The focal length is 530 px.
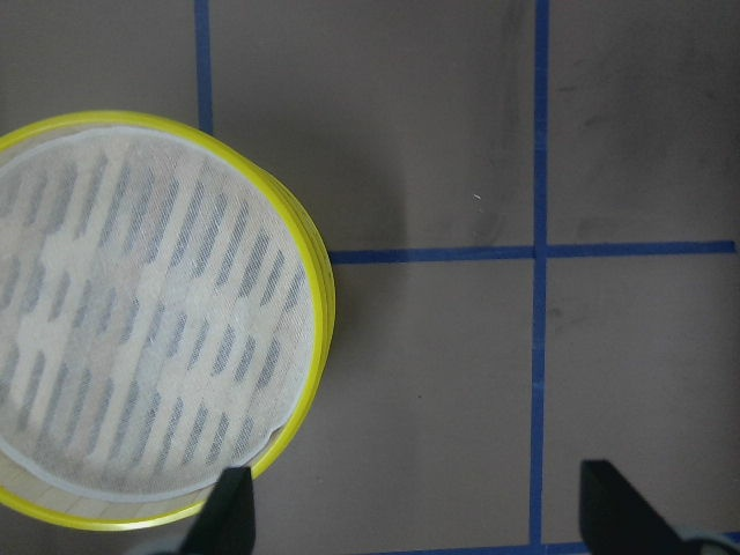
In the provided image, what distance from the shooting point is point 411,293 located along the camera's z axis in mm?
402

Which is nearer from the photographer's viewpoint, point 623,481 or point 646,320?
point 623,481

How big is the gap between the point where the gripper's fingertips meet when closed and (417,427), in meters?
0.261

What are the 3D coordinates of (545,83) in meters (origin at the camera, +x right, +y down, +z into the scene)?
(0.123, -0.139, 0.391)

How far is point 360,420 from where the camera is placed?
1.345ft

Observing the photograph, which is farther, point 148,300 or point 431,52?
point 431,52

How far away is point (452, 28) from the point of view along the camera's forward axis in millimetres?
383

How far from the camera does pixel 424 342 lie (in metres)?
0.406

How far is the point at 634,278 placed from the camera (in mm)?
409

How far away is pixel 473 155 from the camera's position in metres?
0.394

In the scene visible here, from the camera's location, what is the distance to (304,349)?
0.314 m

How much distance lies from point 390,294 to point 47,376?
22.5 centimetres

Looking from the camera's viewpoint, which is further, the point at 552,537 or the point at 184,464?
the point at 552,537

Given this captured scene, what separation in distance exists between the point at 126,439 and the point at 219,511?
0.748 ft

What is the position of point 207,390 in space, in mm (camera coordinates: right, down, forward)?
(-100, 68, 314)

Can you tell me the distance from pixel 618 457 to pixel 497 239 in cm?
20.0

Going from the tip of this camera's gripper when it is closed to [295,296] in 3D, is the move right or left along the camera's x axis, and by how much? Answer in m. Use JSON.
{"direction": "left", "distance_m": 0.058}

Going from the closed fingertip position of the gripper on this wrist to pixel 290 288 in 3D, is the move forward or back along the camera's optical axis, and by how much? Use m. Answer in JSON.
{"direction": "forward", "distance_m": 0.150}

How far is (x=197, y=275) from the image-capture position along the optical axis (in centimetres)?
30.6

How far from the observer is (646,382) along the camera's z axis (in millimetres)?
419

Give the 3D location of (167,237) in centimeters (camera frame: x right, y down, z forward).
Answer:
(-11.9, -2.1, 30.3)

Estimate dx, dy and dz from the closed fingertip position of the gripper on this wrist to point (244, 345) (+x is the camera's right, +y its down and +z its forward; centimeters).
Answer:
(-8.8, -1.8, 15.2)

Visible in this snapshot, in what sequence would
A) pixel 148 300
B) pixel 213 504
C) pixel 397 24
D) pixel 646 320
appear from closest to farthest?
pixel 213 504 → pixel 148 300 → pixel 397 24 → pixel 646 320

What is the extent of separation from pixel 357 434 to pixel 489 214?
195 mm

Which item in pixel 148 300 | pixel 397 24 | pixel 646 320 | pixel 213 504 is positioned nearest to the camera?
pixel 213 504

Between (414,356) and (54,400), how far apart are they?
23.7cm

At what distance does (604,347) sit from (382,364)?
17.3cm
